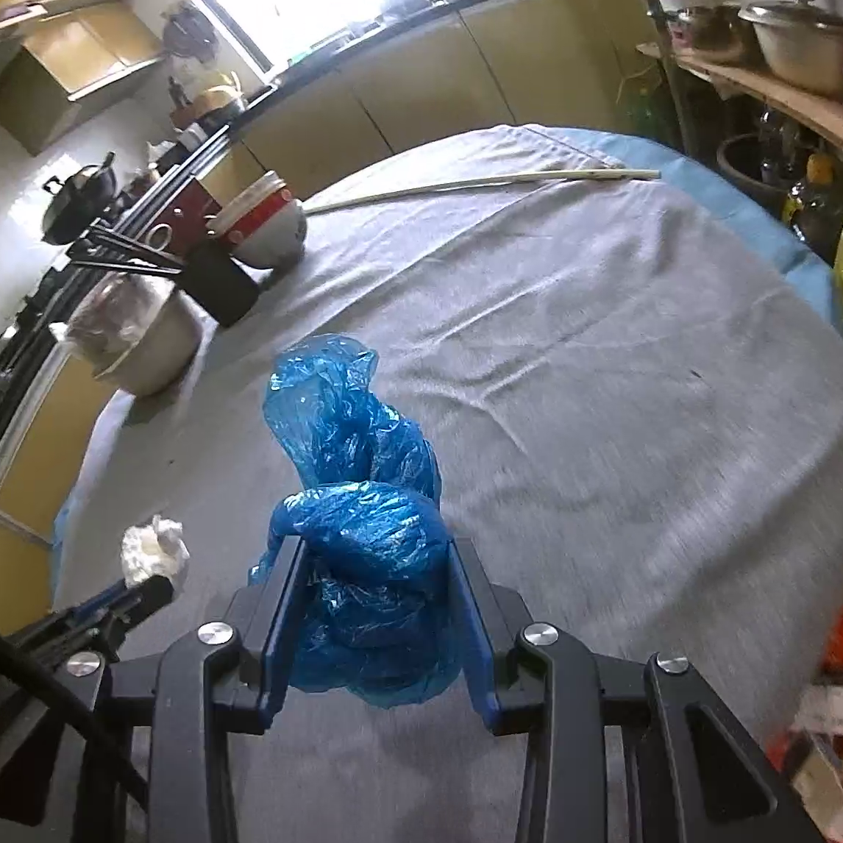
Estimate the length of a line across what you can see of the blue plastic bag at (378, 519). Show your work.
True size ~ 5.0 cm
Edge pixels: (270, 526), (440, 516)
Apparent size = sqrt((440 - 270)**2 + (526 - 516)**2) = 170 px
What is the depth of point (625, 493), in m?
0.195
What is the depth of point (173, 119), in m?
1.521
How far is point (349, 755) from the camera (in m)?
0.191
